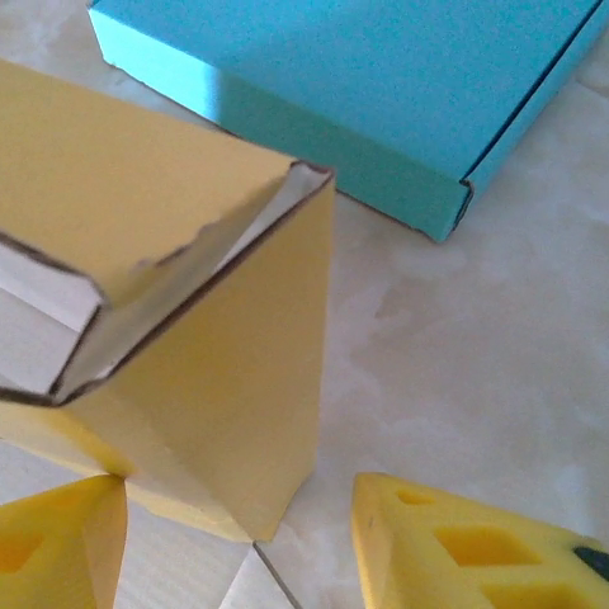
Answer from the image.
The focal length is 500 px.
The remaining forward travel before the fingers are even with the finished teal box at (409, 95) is 5.0 in.
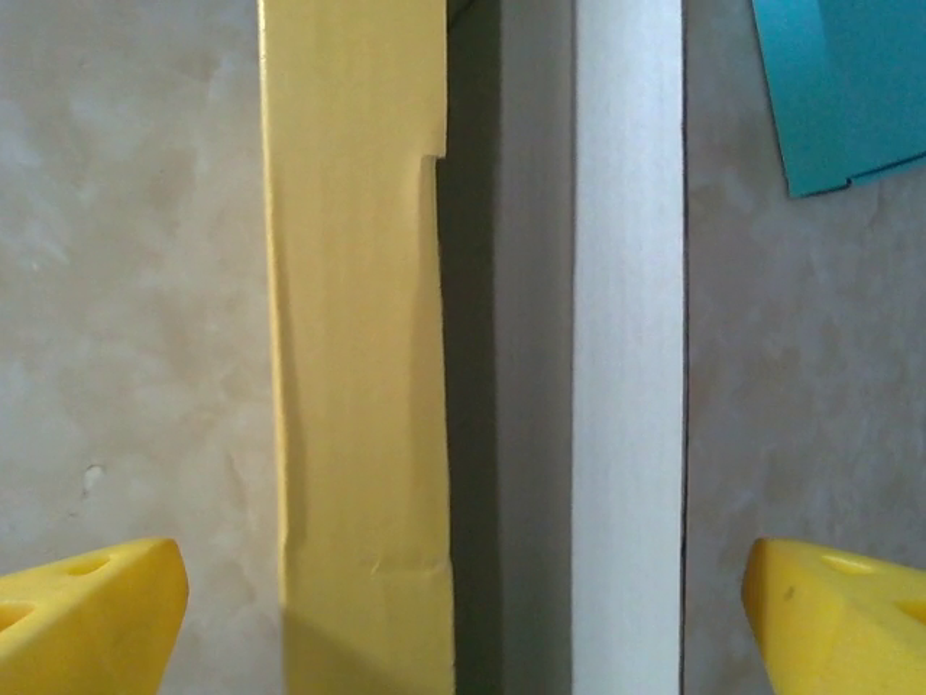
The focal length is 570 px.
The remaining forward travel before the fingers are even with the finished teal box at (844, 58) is 8.9 in.
